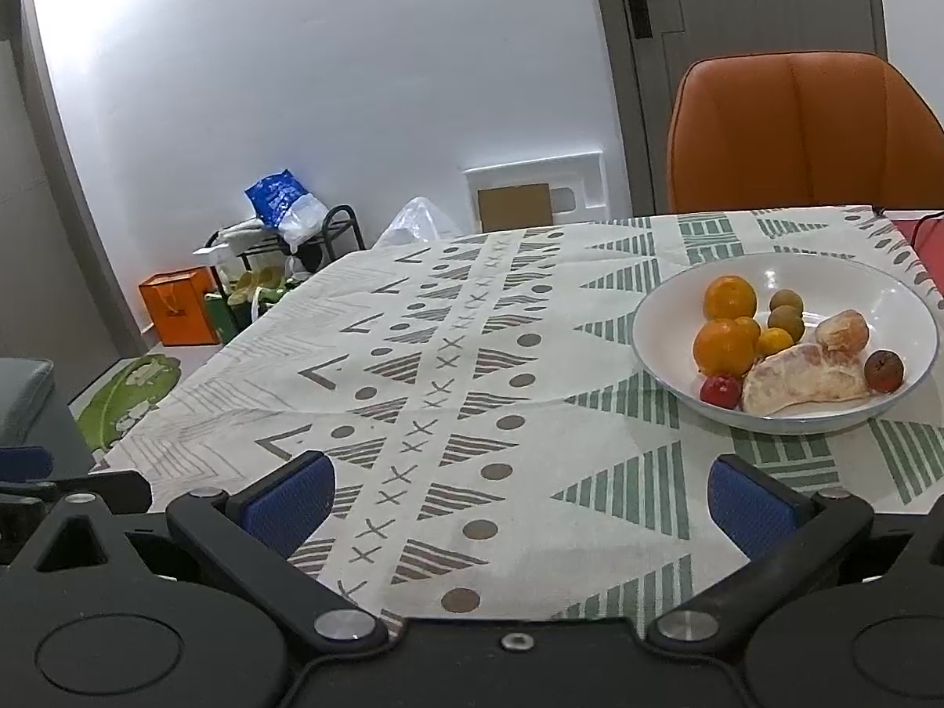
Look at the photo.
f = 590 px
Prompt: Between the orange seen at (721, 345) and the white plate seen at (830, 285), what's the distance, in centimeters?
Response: Looks like 12.7 cm.

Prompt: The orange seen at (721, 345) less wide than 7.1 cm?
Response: yes

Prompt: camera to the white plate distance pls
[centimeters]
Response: 39.4 cm, roughly.

